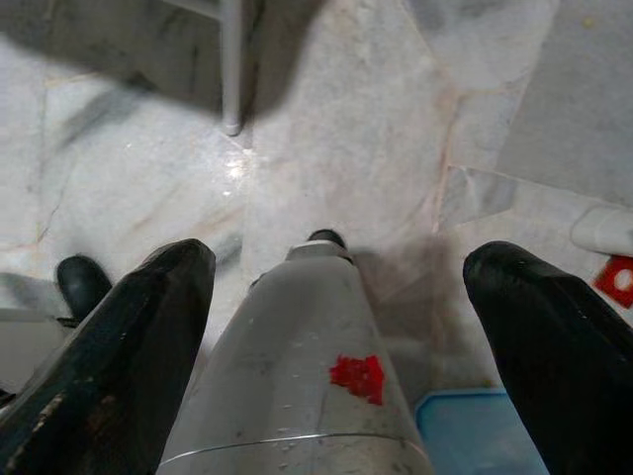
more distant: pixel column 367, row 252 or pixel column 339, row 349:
Pixel column 367, row 252.
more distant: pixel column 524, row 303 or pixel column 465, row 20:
Pixel column 465, row 20.
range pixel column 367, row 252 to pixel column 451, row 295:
15 cm.
